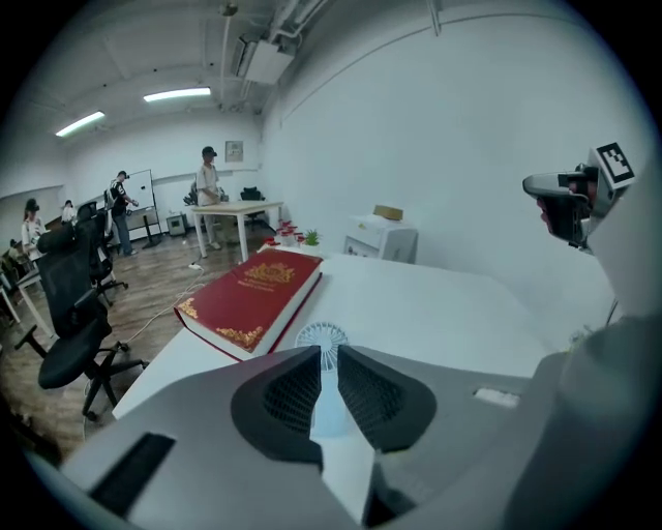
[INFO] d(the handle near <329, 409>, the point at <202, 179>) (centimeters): 306.6
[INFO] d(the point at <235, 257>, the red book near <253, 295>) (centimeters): 246.3
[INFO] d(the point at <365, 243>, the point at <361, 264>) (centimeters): 29.7
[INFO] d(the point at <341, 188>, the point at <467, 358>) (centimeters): 137.1
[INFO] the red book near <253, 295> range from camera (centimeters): 24.3
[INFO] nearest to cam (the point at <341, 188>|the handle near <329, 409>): handle near <329, 409>
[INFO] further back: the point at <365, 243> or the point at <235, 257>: point at <235, 257>
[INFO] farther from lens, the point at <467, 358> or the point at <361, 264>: point at <361, 264>
